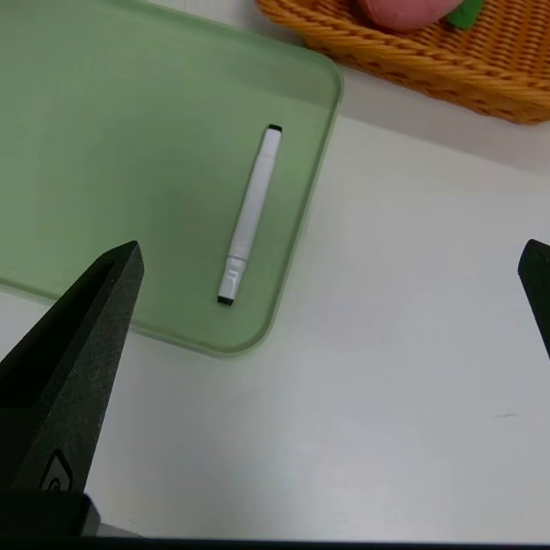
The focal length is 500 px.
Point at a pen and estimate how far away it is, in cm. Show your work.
Pixel: (250, 214)
Endpoints: (224, 303), (276, 126)
Size in the image = sqrt((276 - 224)**2 + (303 - 126)**2) = 184 px
Physical size ~ 15.2 cm
Depth = focal length * physical size / size in the image = 500 * 15.2 / 184 = 41.3 cm
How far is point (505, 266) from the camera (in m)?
0.41
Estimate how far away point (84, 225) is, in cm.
40.2
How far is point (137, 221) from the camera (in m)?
0.40
